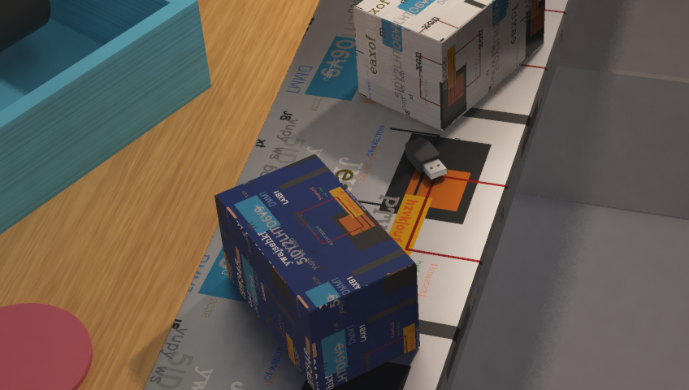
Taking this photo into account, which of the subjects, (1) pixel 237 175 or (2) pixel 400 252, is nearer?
(2) pixel 400 252

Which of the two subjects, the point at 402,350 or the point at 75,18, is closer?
the point at 402,350

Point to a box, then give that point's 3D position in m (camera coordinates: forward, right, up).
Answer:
[319,272], at (0.774, -0.014, -0.043)

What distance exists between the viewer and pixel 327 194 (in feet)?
2.701

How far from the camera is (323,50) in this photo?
1050mm

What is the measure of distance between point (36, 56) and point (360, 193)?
0.297 meters

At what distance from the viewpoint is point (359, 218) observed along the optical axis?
31.73 inches

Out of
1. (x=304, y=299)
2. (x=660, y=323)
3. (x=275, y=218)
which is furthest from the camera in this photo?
(x=660, y=323)

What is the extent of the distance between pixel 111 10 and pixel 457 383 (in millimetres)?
967

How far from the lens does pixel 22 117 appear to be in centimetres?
89.0

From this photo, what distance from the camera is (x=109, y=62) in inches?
36.66

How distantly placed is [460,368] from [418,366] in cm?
108.5

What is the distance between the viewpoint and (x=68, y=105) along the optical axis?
0.918 metres

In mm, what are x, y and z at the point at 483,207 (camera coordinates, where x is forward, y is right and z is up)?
(907, 89, -8)

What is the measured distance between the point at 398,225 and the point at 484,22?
15.9cm

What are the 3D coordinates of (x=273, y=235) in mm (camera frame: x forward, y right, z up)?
(800, -40, -23)

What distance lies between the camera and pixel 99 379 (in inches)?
32.12

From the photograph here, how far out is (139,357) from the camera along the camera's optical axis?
2.711 feet
